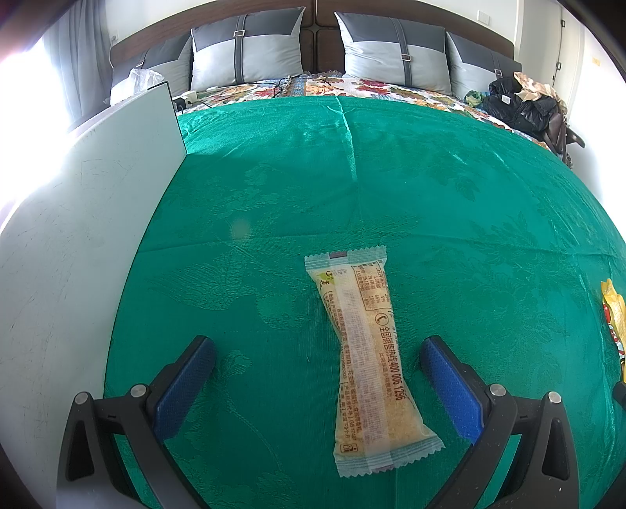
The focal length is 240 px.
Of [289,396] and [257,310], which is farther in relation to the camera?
[257,310]

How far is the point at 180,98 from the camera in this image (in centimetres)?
63.9

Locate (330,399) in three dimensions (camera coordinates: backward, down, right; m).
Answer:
(-0.097, 0.058, 0.006)

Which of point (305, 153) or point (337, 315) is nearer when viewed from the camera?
point (337, 315)

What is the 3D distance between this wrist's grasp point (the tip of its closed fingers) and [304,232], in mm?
63

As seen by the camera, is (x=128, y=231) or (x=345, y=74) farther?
(x=345, y=74)

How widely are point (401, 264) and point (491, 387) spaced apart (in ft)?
0.297

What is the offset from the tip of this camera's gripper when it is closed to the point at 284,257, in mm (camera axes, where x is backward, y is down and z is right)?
(-13, -42, -19)

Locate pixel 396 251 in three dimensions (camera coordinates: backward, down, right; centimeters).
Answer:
(-14.5, -1.1, 5.0)

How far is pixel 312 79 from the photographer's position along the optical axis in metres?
0.776

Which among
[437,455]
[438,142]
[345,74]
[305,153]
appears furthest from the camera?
[345,74]

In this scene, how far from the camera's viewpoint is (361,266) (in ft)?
0.388

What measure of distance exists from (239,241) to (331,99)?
13.99 inches

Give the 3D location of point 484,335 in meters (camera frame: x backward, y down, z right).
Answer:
(-0.109, 0.038, 0.096)

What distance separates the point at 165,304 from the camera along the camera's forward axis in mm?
124

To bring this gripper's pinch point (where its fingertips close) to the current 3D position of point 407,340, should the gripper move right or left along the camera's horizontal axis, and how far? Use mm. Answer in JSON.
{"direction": "right", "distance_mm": 47}

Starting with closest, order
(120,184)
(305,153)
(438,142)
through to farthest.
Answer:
(120,184)
(305,153)
(438,142)

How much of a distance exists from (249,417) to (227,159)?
229mm

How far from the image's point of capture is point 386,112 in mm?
312

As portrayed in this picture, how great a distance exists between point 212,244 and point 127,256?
7.0cm

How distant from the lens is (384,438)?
3.06 inches

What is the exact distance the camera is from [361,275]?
0.380ft

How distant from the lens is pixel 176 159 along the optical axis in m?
0.210

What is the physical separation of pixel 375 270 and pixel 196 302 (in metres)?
0.099

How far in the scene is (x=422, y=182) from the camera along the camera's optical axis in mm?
192

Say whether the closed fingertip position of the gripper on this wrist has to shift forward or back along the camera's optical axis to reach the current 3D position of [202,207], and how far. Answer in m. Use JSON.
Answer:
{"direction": "forward", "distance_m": 0.043}

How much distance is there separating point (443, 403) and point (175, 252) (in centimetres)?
17.9
